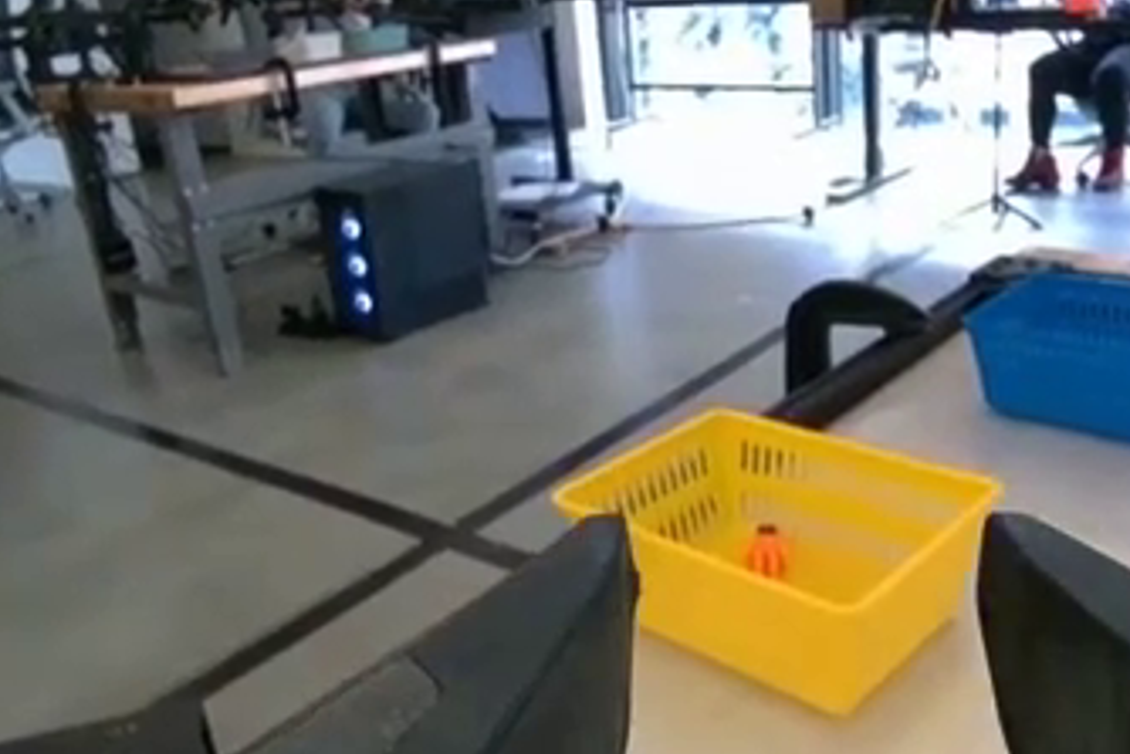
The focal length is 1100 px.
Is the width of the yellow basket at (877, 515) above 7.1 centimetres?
yes
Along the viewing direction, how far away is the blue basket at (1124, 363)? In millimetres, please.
Depth: 587 millimetres.
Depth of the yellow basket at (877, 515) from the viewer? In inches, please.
19.1 inches.
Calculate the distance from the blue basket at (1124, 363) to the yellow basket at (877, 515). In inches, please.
I'd say 7.6 inches.
